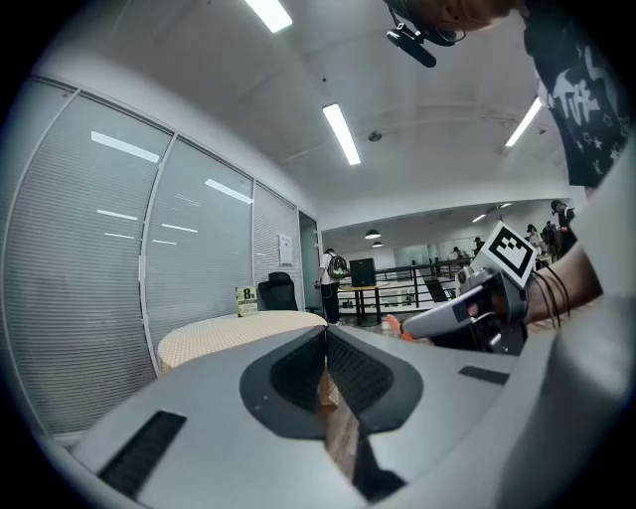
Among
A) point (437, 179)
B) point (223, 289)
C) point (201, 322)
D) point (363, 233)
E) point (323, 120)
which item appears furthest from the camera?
point (363, 233)

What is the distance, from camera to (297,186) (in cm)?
290.6

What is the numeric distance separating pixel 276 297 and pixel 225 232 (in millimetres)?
938

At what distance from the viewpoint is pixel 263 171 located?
201.4 cm

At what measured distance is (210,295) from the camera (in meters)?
1.131

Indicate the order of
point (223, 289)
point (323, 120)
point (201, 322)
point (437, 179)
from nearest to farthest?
point (201, 322) < point (223, 289) < point (323, 120) < point (437, 179)

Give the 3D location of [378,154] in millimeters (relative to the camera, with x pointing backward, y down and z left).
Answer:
(-2601, -2032, -1208)

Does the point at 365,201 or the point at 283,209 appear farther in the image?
the point at 365,201

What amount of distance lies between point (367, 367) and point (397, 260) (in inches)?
189.17

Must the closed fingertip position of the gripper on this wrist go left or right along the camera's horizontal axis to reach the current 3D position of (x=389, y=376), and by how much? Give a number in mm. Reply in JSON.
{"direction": "right", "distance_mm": 23}

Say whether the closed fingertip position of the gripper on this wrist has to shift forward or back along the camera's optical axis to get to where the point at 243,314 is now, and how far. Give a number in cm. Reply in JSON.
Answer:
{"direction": "forward", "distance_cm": 99.1}

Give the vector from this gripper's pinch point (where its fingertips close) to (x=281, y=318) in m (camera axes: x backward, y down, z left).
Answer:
(-0.912, 0.413, 0.275)

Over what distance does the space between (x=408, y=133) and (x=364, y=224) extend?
2.024m

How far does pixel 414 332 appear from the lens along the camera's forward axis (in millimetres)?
141

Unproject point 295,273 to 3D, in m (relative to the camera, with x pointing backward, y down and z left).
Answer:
(-2.415, 0.318, 0.374)

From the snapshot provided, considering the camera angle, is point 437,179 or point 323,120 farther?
point 437,179

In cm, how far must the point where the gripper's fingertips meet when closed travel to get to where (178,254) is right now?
138.3

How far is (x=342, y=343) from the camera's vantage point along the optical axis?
8.6cm

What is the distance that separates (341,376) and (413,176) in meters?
3.753

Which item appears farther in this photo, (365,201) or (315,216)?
(315,216)

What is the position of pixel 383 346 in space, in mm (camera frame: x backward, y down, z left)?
(-71, 50, -35)

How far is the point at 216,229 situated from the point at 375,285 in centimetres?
239.9

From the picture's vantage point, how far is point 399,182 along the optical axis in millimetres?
2839

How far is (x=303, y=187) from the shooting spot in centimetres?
314.2

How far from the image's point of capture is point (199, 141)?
106.6 cm

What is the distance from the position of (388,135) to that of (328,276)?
2749mm

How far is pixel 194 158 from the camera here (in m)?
1.054
